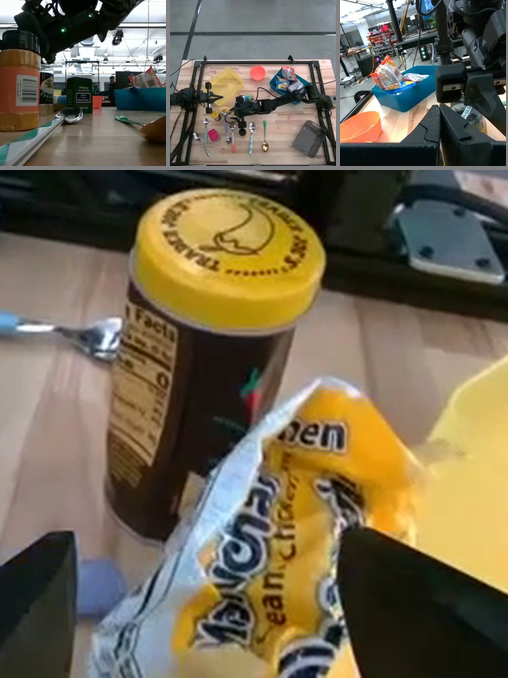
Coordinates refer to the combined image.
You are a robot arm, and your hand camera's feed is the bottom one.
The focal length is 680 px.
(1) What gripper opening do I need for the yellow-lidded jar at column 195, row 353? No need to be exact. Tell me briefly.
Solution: Width-wise, the yellow-lidded jar at column 195, row 353 comes in at 5 centimetres.
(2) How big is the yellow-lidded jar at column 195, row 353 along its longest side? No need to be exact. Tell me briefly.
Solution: A ruler laid along the yellow-lidded jar at column 195, row 353 would read about 11 centimetres.
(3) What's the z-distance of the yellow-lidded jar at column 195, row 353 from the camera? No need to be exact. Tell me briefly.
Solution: Looking through the camera, the yellow-lidded jar at column 195, row 353 is about 17 centimetres away.
